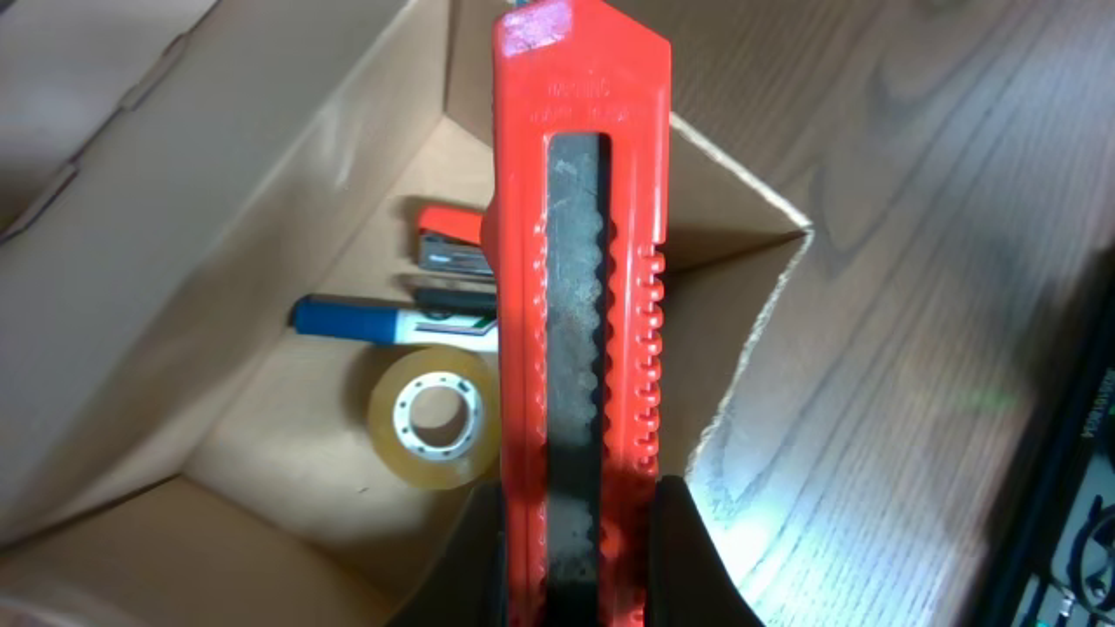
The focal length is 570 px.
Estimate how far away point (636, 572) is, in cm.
6.6
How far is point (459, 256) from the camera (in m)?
0.234
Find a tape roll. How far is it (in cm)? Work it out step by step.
Position in the image: (431, 464)
Endpoints: (433, 349), (433, 488)
Span in pixels = 488 - 349 = 139 px
True span ≈ 5.5 cm
Depth = focal length * true span / span in pixels = 570 * 5.5 / 139 = 22.6 cm
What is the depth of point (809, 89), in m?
0.307
